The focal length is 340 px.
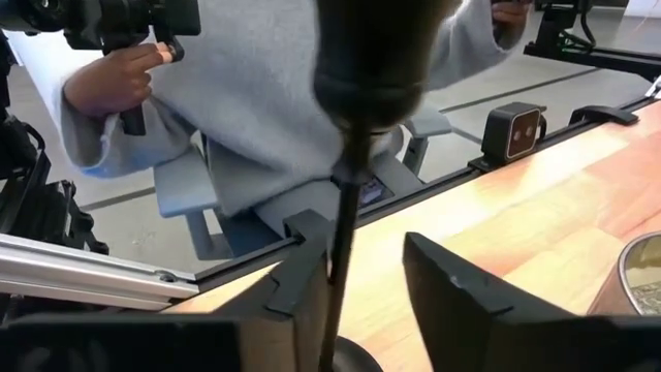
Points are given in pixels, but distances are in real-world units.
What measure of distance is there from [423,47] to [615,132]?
0.450 metres

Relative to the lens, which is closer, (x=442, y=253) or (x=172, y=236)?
(x=442, y=253)

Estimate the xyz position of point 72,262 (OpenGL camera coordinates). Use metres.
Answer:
(-0.150, -0.044, -0.193)

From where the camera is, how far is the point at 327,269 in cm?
9.2

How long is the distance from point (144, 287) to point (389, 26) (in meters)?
0.222

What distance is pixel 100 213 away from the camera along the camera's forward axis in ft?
5.335

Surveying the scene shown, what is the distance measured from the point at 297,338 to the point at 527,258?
0.763 ft

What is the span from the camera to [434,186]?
319 millimetres

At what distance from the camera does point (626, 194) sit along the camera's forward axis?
0.941 feet

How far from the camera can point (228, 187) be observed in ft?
2.196

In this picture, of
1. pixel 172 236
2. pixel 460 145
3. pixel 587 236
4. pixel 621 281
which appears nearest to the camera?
pixel 621 281

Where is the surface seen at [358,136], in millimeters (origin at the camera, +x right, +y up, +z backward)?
(6, 11, -73)

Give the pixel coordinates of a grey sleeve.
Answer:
[155,132]

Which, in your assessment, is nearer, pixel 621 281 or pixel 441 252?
pixel 441 252

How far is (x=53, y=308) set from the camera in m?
0.193

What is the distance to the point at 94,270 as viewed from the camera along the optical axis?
0.197m

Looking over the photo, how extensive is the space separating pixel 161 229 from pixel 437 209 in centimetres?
148.5

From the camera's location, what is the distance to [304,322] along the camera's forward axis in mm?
65
